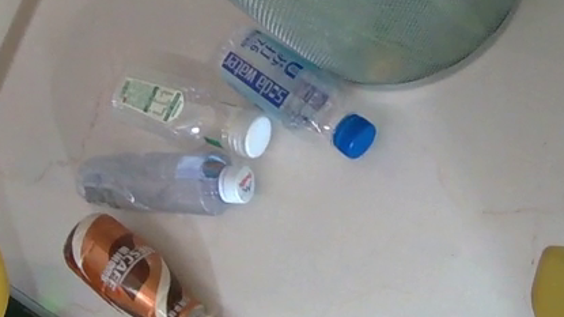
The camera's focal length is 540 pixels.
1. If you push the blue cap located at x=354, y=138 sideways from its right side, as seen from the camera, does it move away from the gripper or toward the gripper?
toward the gripper
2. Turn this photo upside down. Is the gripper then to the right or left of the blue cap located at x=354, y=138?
right
